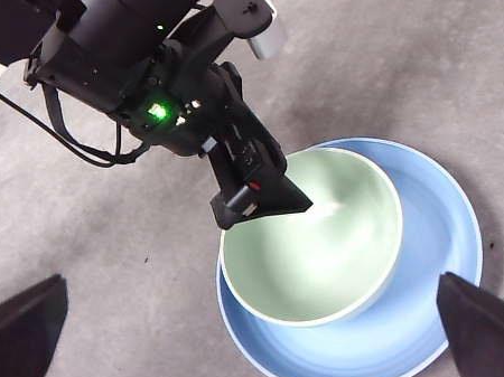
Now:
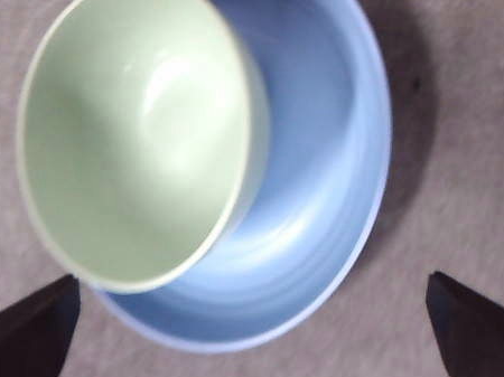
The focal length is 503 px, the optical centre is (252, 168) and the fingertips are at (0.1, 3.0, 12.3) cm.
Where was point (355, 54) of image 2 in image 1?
[455, 223]
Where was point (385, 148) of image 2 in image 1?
[476, 275]
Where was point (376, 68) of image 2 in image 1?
[473, 229]
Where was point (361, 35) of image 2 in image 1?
[464, 207]
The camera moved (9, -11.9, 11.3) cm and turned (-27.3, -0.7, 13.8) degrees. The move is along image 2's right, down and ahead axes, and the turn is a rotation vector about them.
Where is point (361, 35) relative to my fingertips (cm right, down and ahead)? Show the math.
Match in image 1: (464, 207)
Lens distortion: small
With the camera's turn undone = (464, 207) rotated by (27.3, 0.7, -13.8) degrees = (467, -104)
Parallax in y = -104 − 35 = -139 px
Pixels from centre = -104 − 168 = -272 px
Depth = (focal length × move down − pixels from centre × move ahead) / parallax = (503 × (-11.9) − (-272) × 11.3) / (-139) = (-5985.7 − (-3073.6)) / (-139) = -2912.1 / (-139) = 21.0 cm
Right of the camera = (x − centre x) × depth / focal length = (361 − 252) × 21.0 / 503 = 4.6 cm
Down from the camera = (y − centre y) × depth / focal length = (35 − 168) × 21.0 / 503 = -5.6 cm
Offset = (right, down, depth) − fingertips = (4.6, -5.6, 21.0) − (0.1, 3.0, 12.3) = (4.5, -8.6, 8.7) cm
Between the fingers? no
